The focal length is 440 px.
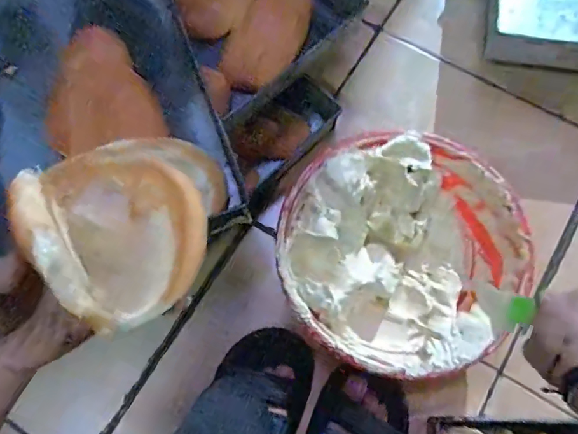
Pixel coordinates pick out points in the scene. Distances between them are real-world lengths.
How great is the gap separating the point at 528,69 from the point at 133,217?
2.144 ft

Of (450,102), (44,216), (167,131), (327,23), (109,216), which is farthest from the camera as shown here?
(450,102)

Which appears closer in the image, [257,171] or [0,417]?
[0,417]

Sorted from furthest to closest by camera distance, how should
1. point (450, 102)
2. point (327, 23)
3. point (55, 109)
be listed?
point (450, 102), point (327, 23), point (55, 109)

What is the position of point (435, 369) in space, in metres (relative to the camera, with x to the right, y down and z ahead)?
(0.166, 0.172, 0.497)

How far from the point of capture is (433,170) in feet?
1.926

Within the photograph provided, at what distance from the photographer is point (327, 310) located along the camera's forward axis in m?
0.520

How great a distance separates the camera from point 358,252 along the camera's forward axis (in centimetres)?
58.7

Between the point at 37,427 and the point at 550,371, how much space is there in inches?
25.59

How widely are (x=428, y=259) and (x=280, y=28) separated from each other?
1.328 feet

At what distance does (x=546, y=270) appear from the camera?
0.627 m

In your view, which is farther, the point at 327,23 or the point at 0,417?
the point at 327,23

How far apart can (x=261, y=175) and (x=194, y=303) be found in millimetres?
205

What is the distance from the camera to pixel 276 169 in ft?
2.120

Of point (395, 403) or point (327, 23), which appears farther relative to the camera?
point (327, 23)

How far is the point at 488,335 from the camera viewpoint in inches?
19.75

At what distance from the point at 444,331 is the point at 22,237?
1.460 ft

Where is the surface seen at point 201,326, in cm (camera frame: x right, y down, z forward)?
(-12.1, 15.1, 61.2)

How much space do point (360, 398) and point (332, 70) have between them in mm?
476

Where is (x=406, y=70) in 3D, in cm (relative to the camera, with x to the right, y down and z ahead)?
(19.3, -24.1, 72.5)

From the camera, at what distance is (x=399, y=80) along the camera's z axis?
719 mm

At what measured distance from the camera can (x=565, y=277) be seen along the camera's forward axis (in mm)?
623

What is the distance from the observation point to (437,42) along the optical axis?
2.412 feet
